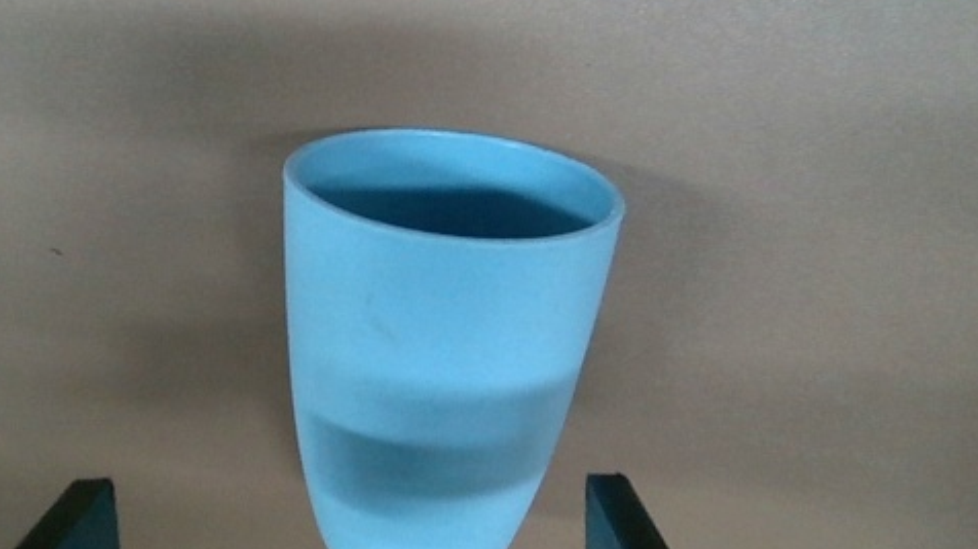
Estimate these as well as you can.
How far must the end effector travel sideways and vertically to aim directly at the cup at (x=448, y=251)?
1) right: 0.8 in, up: 1.9 in
2) right: 0.8 in, down: 1.9 in

1) right: 0.8 in, up: 1.9 in

